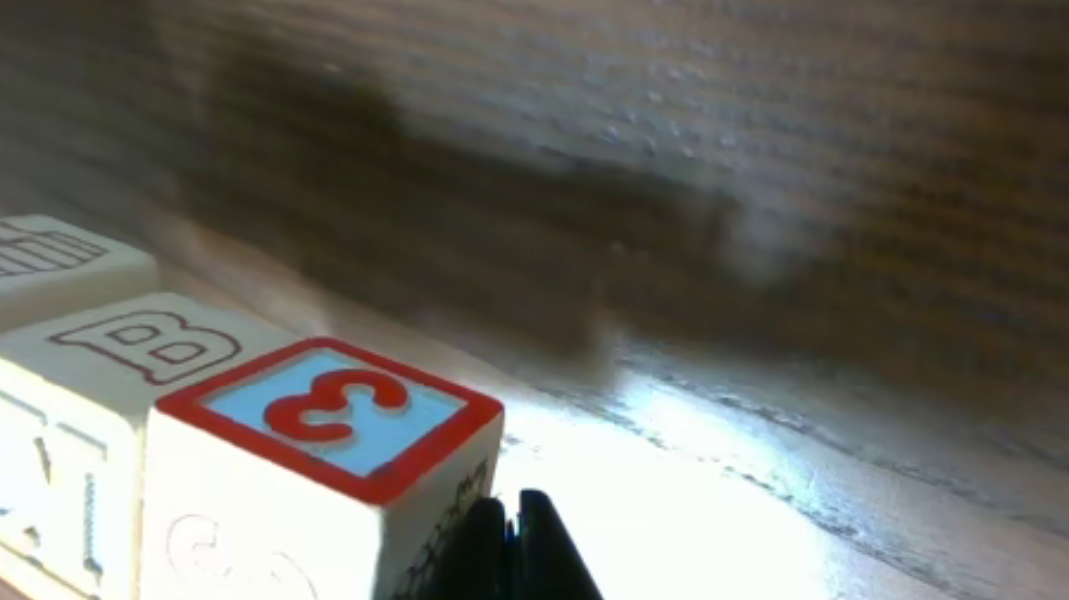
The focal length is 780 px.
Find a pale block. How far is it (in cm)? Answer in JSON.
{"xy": [67, 377], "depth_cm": 9.3}
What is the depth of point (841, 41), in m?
0.101
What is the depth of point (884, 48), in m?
0.098
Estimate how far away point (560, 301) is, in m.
0.125
